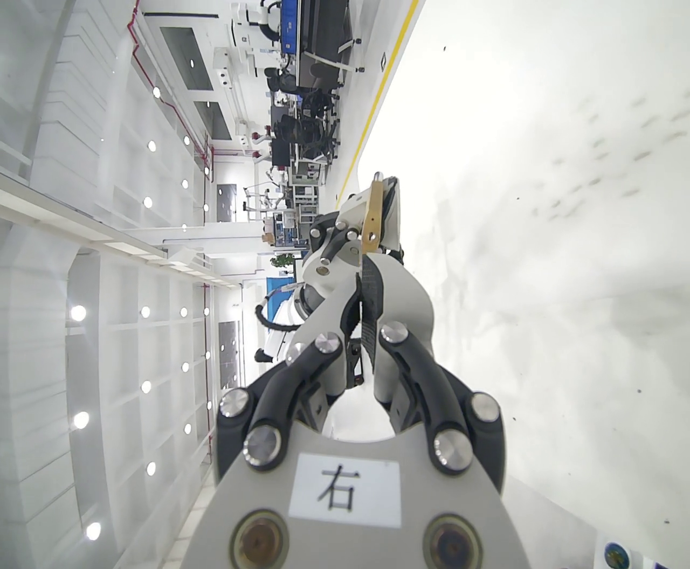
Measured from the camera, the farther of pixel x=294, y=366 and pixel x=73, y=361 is pixel x=73, y=361.
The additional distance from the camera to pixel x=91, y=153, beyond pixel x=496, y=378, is 9 feet.
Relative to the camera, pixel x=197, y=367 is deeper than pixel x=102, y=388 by 7 feet.
